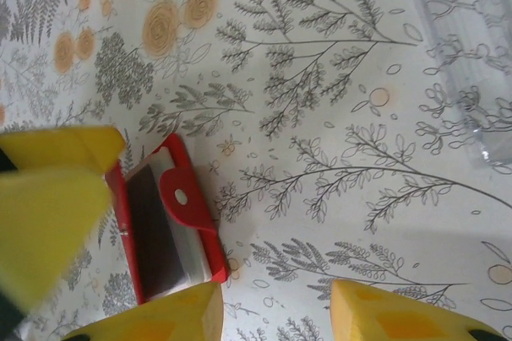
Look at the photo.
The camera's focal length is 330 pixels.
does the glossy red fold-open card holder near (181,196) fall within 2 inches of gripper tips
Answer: no
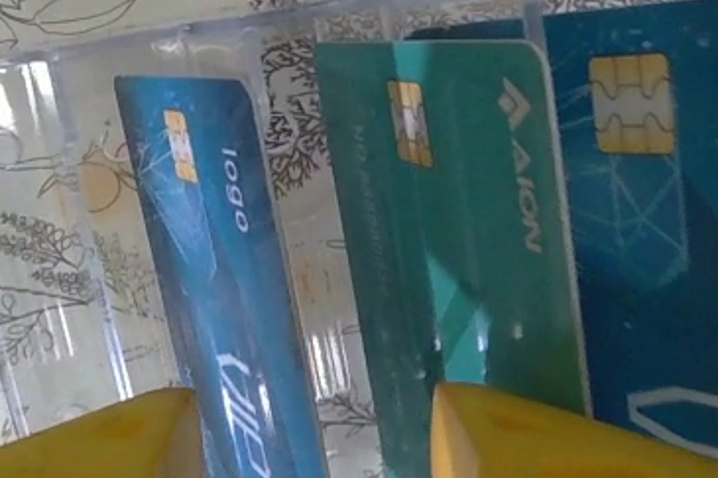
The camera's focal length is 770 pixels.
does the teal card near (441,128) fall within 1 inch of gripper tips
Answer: no
